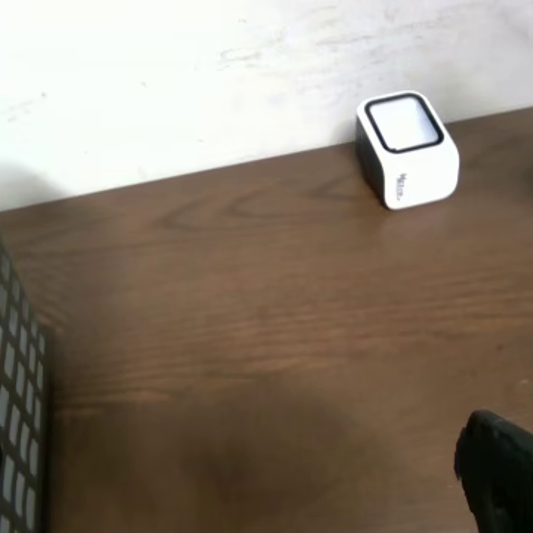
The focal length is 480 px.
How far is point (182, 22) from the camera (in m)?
0.552
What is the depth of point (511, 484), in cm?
7.8
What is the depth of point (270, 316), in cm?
47.4
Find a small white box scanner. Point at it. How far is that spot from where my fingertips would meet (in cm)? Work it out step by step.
Where the fingertips would meet: pixel (219, 437), depth ≈ 9.5 cm
Small white box scanner: pixel (406, 148), depth ≈ 53.5 cm
Forward = object depth − fingertip depth = 53.5 − 9.5 = 44.0 cm
Right of the fingertips ≈ 20.4 cm
Down from the fingertips ≈ -16.6 cm
Distance = √(forward² + right² + down²) = √(44.0² + 20.4² + (-16.6)²) = 51.3 cm
